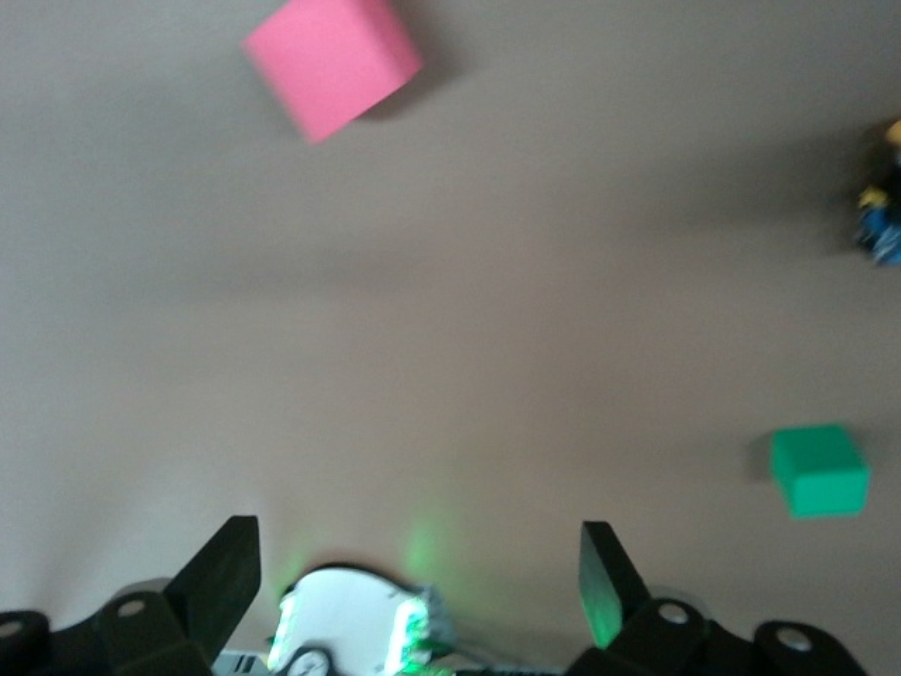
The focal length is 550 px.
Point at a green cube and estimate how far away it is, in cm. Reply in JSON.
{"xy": [821, 472], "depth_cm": 40.3}
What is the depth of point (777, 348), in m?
0.400
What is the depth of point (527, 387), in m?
0.453
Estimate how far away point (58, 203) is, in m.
0.411
